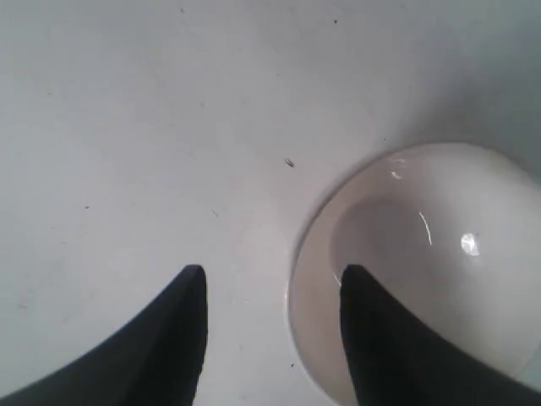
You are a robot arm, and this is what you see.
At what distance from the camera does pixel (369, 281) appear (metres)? Approx. 0.106 meters.
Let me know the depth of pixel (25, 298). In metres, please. Approx. 0.184 meters.
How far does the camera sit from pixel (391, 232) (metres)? Approx. 0.205 meters.
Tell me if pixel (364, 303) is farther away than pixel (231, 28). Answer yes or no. No.
